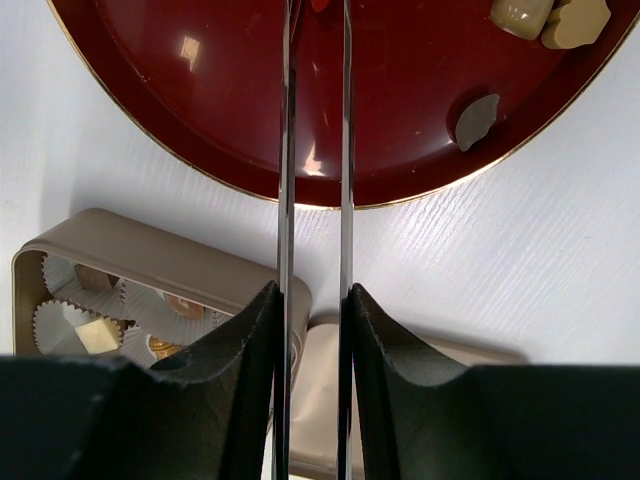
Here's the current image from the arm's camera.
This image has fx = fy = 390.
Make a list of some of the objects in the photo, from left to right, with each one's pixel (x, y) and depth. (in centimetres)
- white paper candy cup: [59, 275], 27.6 cm
- brown chocolate candy: [89, 278], 27.6 cm
- beige square candy: [99, 336], 30.0 cm
- beige rectangular box: [125, 248], 24.6 cm
- white paper candy cup: [135, 342], 30.0 cm
- white paper candy cup: [146, 306], 28.0 cm
- brown chocolate candy: [189, 310], 28.4 cm
- red round tray: [202, 78], 22.6 cm
- beige box lid: [313, 438], 35.8 cm
- gray leaf-shaped piece: [476, 121], 21.3 cm
- beige hexagonal candy: [574, 23], 18.5 cm

